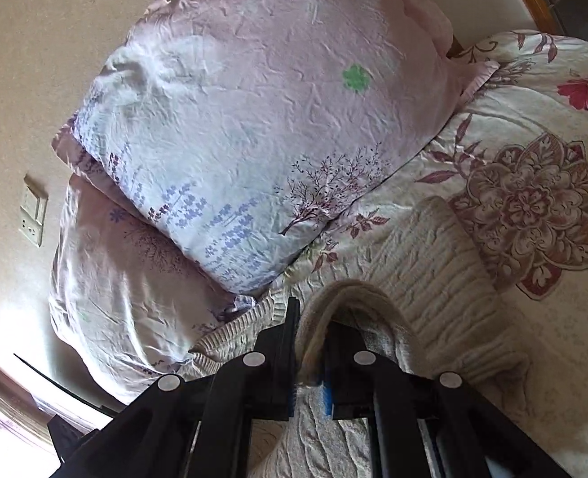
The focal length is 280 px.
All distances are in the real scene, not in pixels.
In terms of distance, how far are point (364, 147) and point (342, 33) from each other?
0.107 m

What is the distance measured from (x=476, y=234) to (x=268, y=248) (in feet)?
0.722

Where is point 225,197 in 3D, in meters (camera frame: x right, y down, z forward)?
(-0.069, -0.041, 0.271)

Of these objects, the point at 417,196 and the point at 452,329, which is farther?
the point at 417,196

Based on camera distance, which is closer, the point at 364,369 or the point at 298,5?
the point at 364,369

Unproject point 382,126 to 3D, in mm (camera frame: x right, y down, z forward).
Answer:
(79, -101, 226)

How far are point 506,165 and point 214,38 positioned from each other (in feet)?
0.874

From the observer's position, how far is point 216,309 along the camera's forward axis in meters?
0.382

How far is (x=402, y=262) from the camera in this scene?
7.08 inches

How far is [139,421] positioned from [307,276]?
256 millimetres

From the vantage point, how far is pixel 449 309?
0.426ft

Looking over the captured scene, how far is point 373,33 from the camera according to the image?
179 millimetres

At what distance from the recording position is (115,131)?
0.269m

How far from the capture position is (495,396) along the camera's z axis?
0.087 meters

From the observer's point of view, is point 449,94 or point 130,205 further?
point 130,205

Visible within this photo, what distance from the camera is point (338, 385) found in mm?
71

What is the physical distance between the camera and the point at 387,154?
248 mm
